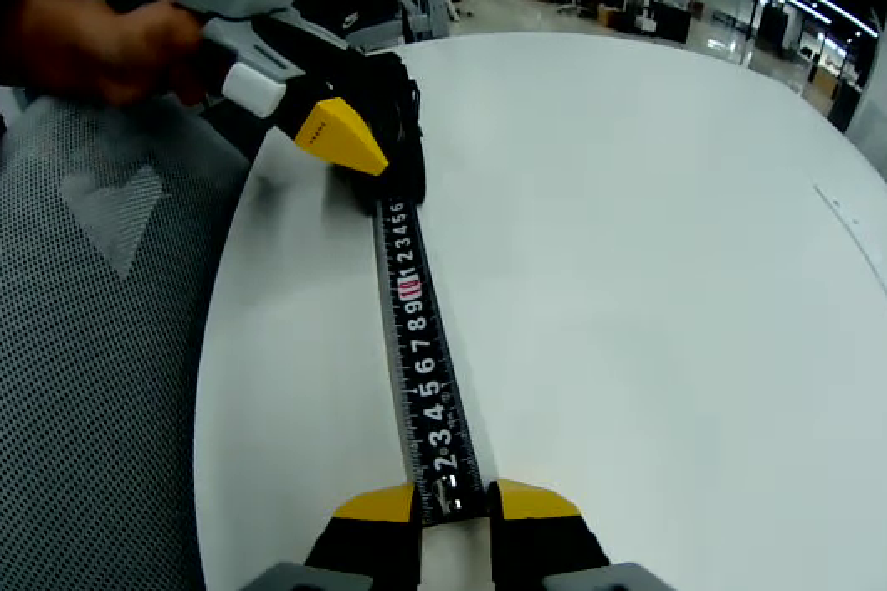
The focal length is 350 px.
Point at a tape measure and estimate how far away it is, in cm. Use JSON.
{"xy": [437, 442], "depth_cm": 12.2}
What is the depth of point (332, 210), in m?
0.217
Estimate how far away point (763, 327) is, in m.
0.151
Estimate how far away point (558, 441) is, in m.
0.135
